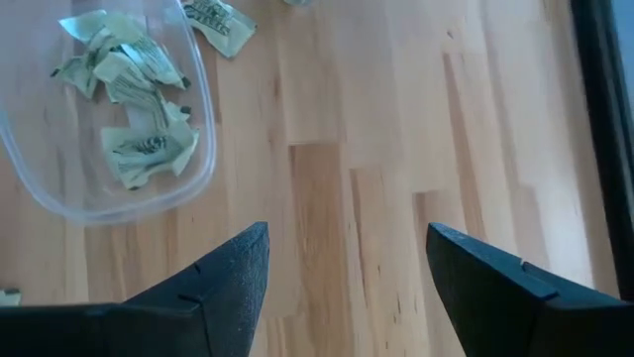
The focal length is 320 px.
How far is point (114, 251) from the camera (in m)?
0.200
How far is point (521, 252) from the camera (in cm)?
26.1
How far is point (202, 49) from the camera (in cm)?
22.2
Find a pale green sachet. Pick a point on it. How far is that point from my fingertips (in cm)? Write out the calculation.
Where the fingertips would meet: pixel (352, 234), depth ≈ 10.9 cm
Pale green sachet: pixel (142, 154), depth ≈ 20.6 cm
Forward = object depth - fingertip depth = 20.6 - 10.9 = 9.7 cm
Right of the fingertips ≈ -12.6 cm
Down from the fingertips ≈ -3.5 cm
Total distance = √(forward² + right² + down²) = √(9.7² + (-12.6)² + (-3.5)²) = 16.3 cm
